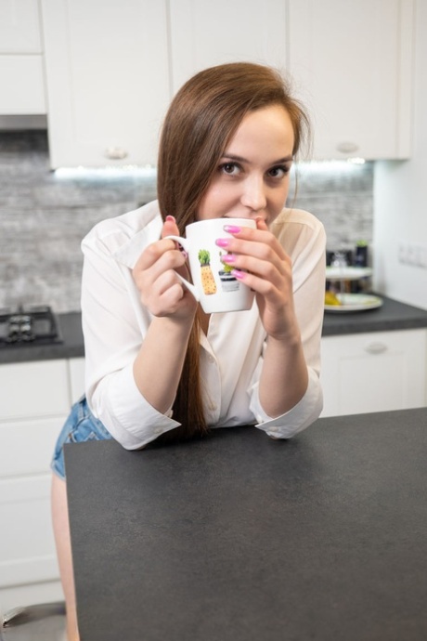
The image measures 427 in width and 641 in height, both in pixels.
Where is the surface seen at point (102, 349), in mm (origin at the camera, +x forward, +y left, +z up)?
(1097, 167, -44)

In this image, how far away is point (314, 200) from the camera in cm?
288

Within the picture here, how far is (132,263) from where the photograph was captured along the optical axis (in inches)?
44.3

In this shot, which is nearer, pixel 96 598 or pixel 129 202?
pixel 96 598

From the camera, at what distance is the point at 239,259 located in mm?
807

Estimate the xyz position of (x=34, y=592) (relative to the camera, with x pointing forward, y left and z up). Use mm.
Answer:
(2283, 559, -850)

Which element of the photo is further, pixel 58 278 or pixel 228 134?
pixel 58 278

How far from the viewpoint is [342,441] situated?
37.0 inches

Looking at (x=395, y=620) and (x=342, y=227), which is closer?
(x=395, y=620)

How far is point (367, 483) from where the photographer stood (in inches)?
31.5

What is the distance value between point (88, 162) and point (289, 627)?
202 cm

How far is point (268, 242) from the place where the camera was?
0.82 metres

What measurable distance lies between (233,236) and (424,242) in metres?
1.92

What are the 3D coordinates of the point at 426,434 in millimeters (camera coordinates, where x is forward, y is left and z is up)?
(966, -282, -151)

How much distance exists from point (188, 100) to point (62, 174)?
5.62ft

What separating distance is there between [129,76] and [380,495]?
1.88 m

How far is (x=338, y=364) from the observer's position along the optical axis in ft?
7.89

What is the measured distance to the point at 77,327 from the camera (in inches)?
96.6

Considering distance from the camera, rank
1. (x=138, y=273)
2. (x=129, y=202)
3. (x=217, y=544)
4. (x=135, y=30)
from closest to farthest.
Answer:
(x=217, y=544)
(x=138, y=273)
(x=135, y=30)
(x=129, y=202)

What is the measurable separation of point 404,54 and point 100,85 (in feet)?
3.50

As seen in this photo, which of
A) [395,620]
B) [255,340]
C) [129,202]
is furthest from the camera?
[129,202]

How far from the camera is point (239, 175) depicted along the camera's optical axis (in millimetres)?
979

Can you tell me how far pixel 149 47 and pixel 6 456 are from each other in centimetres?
135
